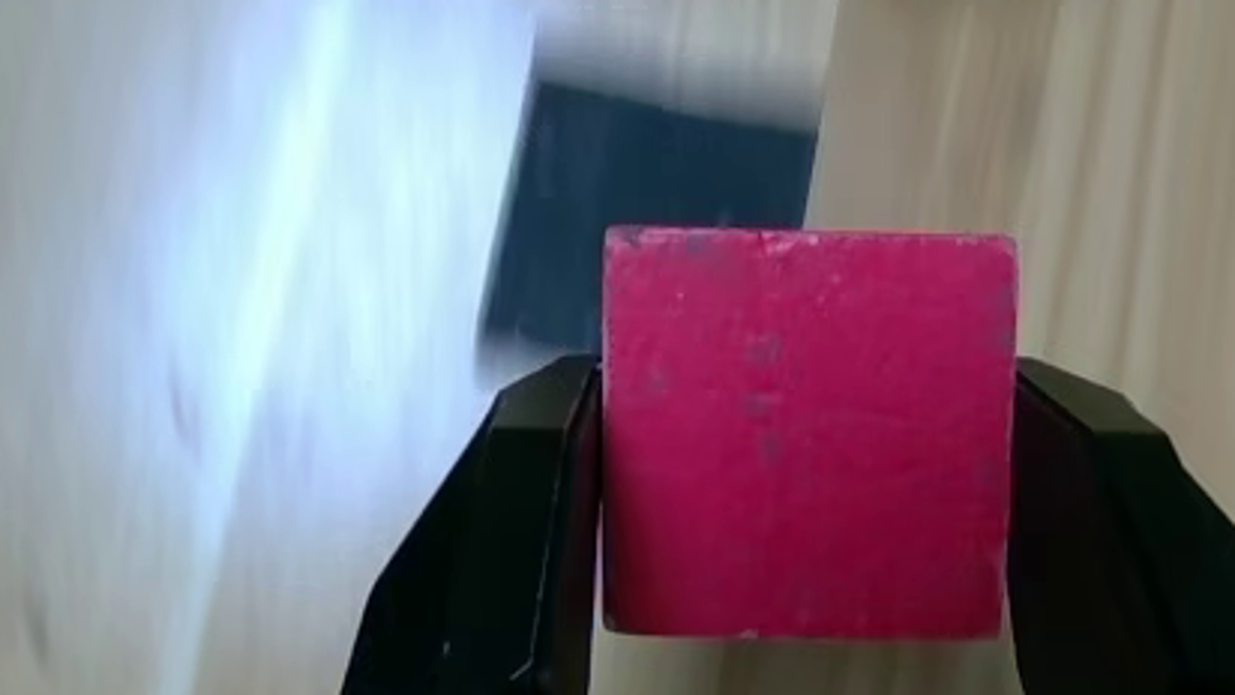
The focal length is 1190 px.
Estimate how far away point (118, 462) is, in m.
0.182
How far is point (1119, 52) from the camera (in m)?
0.200
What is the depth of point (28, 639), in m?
0.176
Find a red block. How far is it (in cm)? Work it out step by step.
Position in the image: (807, 384)
Edge pixels: (607, 431), (1008, 440)
Size in the image = √((1008 − 607)² + (440 − 431)²) = 401 px
Actual size ≈ 4.0 cm
Depth = focal length × actual size / size in the image = 1190 × 4.0 / 401 = 11.9 cm
